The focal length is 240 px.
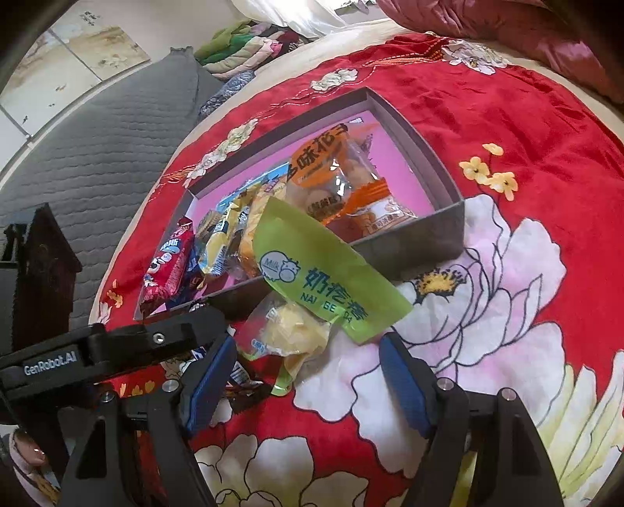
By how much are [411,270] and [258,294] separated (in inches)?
3.53

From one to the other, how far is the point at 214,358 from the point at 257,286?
2.11 inches

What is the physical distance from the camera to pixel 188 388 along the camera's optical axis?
7.1cm

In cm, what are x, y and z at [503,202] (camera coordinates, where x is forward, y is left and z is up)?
(10.5, -11.8, 4.3)

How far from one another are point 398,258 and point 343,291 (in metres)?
0.03

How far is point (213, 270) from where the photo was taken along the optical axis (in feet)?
0.60

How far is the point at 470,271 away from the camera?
0.10 m

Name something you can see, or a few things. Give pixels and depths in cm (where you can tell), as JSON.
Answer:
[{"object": "green milk-snack packet", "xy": [328, 280], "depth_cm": 11.5}, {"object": "grey quilted cover", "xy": [98, 136]}]

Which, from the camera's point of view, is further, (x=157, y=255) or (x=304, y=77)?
(x=304, y=77)

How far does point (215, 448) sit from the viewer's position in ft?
0.39

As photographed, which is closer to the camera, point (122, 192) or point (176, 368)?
point (176, 368)

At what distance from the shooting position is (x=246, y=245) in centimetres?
15.4

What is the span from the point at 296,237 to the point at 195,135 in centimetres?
90.9

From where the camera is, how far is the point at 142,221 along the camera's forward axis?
0.48m

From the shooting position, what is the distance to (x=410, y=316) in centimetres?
11.0

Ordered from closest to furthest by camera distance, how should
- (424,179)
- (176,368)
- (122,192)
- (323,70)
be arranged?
(424,179) < (176,368) < (323,70) < (122,192)

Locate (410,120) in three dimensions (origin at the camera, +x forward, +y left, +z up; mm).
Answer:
(183, -99, 149)

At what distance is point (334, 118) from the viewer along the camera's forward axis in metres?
0.25
